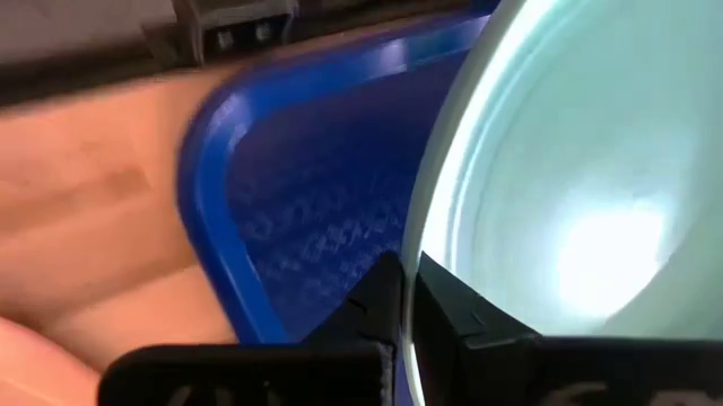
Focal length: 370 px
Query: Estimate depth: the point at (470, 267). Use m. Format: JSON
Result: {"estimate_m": 0.121}
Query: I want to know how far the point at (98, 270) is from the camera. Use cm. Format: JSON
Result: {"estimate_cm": 17.6}
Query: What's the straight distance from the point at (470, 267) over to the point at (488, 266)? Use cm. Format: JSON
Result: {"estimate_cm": 0.8}
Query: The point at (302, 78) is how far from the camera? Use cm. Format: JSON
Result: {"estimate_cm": 20.0}
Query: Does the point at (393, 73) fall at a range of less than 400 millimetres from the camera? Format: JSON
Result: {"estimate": true}
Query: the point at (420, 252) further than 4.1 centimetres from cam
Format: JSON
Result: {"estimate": true}
